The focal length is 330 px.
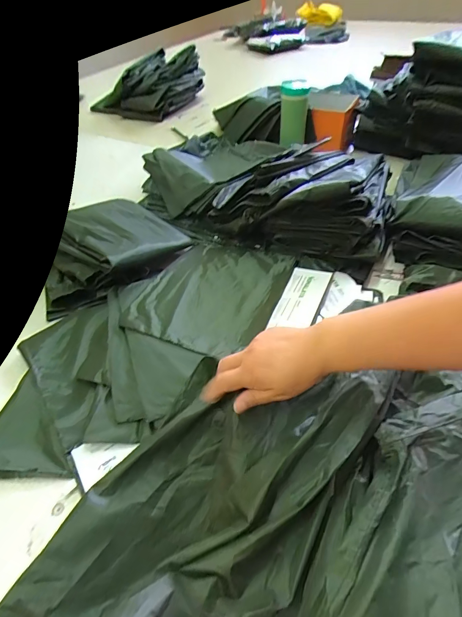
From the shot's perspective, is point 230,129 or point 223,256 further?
point 230,129

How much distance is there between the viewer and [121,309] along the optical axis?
1.831 ft

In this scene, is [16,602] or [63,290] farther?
[63,290]

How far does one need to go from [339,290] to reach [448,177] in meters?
0.354

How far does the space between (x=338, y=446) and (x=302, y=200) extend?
389 mm

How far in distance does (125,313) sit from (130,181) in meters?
0.654

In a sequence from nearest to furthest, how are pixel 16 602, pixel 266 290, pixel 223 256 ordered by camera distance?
pixel 16 602, pixel 266 290, pixel 223 256

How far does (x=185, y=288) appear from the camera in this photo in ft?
1.917

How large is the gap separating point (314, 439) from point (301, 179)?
45.2 cm

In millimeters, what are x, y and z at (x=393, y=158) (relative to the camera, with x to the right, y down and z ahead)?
(465, -429, 957)

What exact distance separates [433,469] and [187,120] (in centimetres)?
131.6

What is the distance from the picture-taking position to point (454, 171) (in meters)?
0.677

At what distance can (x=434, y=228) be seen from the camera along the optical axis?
1.929 feet

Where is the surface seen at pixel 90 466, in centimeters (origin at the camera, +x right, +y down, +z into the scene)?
(-17.4, 19.6, 41.5)

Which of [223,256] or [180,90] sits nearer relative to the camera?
[223,256]

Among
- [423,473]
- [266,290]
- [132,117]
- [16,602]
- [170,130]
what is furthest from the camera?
[132,117]

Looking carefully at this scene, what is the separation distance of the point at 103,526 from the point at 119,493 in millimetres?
32

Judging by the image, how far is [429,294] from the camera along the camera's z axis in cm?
32.2

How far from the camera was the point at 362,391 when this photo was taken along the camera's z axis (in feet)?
1.262

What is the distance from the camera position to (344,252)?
0.602 m

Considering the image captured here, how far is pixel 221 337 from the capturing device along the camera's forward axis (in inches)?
20.08

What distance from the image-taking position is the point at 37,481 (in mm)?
419

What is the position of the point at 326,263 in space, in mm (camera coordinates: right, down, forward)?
(176, -82, 613)
